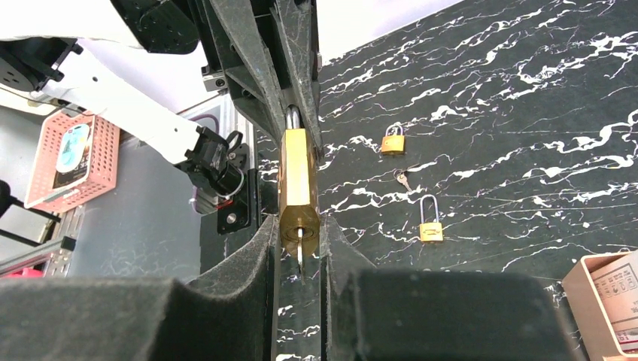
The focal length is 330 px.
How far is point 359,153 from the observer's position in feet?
1.89

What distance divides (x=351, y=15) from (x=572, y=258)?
1.993ft

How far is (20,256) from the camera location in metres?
0.81

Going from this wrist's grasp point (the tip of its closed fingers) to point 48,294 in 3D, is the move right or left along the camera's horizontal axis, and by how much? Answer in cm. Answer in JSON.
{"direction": "left", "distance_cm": 2.0}

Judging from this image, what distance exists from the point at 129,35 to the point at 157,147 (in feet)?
0.81

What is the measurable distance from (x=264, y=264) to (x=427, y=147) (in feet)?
1.57

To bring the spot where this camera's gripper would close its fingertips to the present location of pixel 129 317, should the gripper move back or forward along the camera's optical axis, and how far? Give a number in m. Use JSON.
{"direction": "back", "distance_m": 0.114}

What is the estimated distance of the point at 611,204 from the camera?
39.3 cm

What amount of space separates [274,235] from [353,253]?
0.125 feet

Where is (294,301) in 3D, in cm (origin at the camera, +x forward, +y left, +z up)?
(48.9, 3.8, -17.6)

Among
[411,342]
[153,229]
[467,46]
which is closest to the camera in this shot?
[411,342]

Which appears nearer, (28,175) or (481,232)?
(481,232)

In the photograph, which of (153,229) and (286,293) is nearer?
(286,293)

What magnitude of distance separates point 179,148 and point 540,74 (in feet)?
1.92

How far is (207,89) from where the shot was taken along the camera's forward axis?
21.2 cm

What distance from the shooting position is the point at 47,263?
773 millimetres

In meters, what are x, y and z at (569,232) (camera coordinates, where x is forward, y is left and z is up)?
(0.396, -0.307, -0.060)

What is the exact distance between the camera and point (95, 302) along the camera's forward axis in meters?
0.03

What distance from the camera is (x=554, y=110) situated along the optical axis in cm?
47.6

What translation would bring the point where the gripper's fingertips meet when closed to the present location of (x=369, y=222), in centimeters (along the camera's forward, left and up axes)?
(35.5, -8.5, -4.3)

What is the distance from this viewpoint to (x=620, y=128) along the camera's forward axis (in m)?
0.43

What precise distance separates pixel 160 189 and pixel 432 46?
660 mm

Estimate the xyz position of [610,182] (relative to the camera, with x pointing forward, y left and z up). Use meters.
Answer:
(0.405, -0.365, 0.002)

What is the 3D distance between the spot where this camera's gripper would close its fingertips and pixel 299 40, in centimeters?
8.9

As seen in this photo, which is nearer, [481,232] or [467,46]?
[481,232]

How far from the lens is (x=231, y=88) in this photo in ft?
0.67

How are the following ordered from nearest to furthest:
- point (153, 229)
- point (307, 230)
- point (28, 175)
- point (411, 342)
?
point (411, 342), point (307, 230), point (153, 229), point (28, 175)
